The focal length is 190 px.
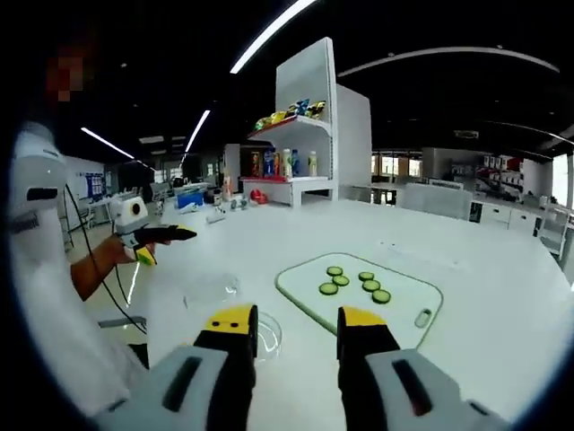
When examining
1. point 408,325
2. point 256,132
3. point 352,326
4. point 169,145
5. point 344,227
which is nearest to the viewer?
point 352,326

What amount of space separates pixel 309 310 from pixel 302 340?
2.30 inches

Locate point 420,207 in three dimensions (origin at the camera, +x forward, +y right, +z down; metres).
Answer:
(0.947, 0.710, -0.046)

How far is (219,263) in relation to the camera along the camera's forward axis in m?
0.41

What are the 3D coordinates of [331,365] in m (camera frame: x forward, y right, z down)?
(0.164, 0.037, 0.170)

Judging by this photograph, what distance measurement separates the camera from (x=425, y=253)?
41.8 cm

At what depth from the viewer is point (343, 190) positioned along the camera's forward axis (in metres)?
2.85

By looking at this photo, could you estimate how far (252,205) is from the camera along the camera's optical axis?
1.12m

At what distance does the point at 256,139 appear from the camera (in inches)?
59.67

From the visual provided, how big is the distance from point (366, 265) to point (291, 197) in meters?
0.74

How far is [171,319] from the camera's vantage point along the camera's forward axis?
0.21 metres

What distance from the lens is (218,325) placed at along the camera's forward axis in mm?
66

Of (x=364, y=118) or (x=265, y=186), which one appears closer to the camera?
(x=265, y=186)

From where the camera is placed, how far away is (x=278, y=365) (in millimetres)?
165

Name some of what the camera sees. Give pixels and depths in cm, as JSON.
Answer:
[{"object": "board", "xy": [359, 292], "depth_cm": 29.3}]

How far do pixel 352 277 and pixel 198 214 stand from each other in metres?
0.93

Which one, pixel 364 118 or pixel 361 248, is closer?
pixel 361 248

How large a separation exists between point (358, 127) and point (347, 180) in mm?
1021
